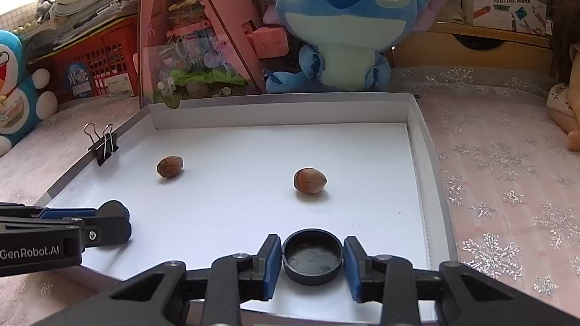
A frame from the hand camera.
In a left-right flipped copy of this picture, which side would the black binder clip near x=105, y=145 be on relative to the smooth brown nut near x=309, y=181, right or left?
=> right
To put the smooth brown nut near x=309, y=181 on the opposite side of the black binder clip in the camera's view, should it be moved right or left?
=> left
